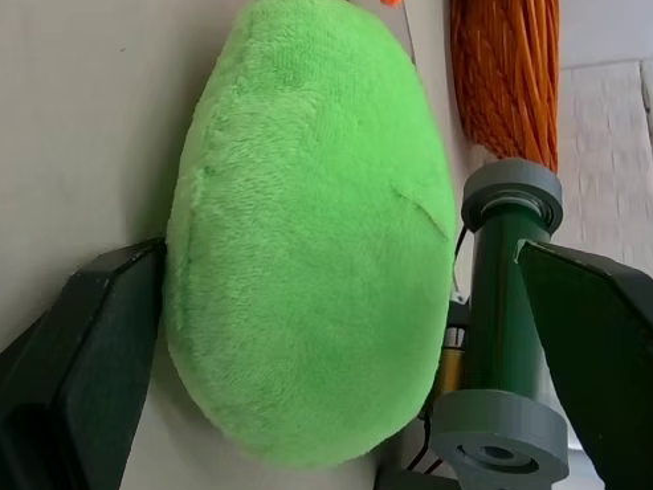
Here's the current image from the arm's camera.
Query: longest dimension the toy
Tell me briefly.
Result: around 97mm
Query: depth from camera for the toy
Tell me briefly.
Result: Roughly 94mm from the viewpoint.
